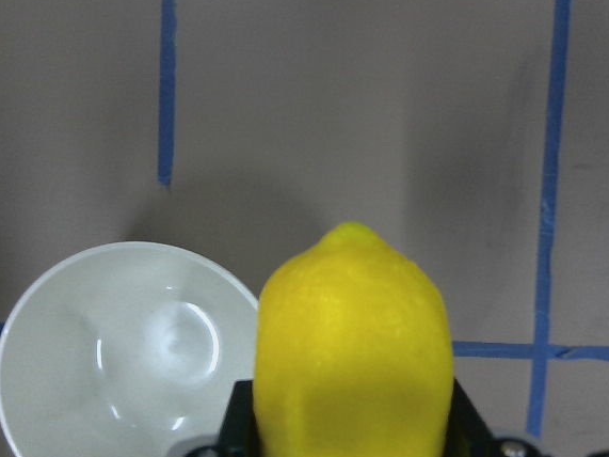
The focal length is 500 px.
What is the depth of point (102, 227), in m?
0.319
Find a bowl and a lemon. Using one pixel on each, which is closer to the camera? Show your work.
Bowl: pixel (126, 348), depth ≈ 32.3 cm
Lemon: pixel (353, 380), depth ≈ 12.0 cm
Depths: 12.0 < 32.3
Closer to the camera: lemon
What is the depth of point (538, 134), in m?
0.310
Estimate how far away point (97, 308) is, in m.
0.306
